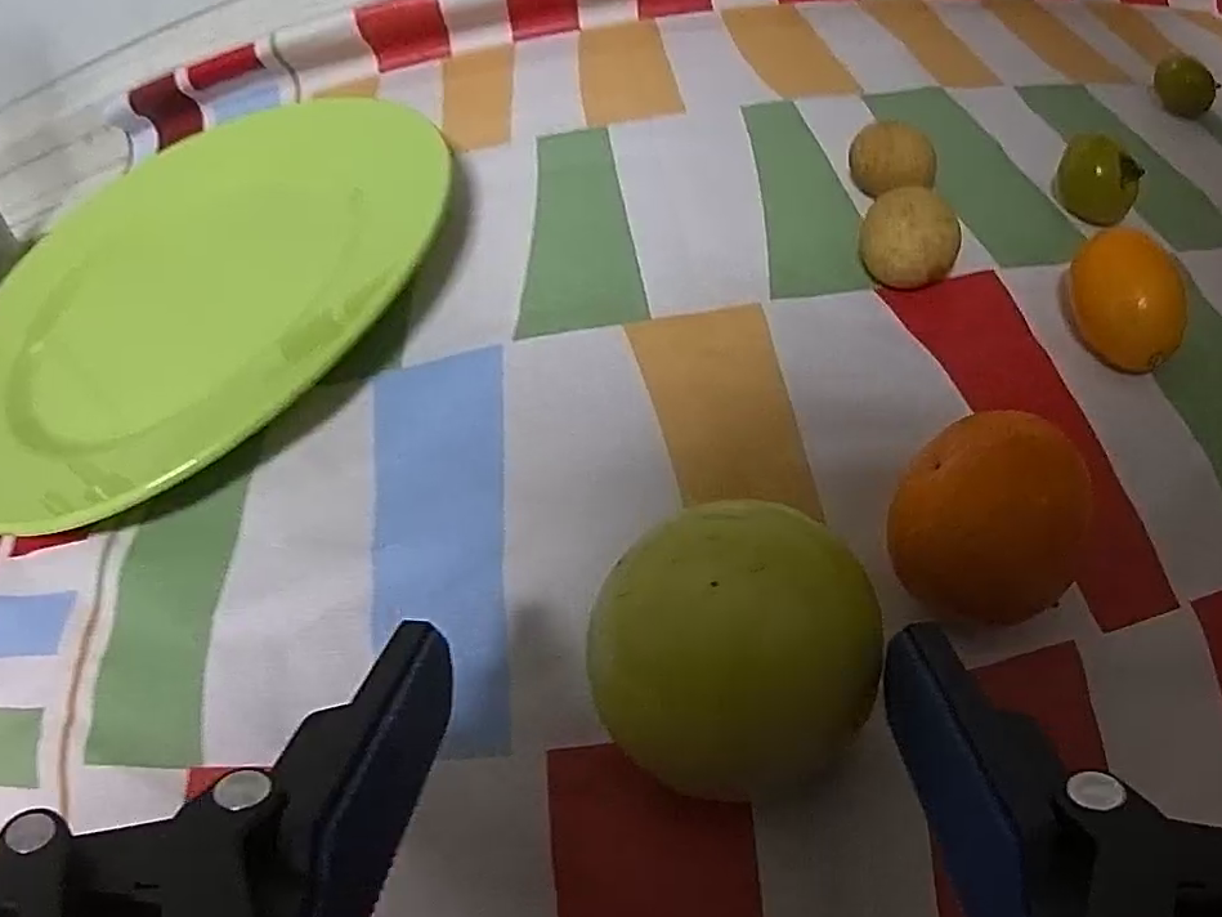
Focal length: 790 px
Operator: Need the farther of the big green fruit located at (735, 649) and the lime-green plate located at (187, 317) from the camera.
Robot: lime-green plate
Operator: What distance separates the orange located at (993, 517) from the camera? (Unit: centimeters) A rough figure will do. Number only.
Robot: 13
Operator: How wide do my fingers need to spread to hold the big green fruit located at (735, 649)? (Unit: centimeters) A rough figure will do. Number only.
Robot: 4
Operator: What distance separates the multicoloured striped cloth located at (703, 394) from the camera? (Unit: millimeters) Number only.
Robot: 191
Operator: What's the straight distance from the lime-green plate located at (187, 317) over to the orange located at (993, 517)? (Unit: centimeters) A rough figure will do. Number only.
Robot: 25
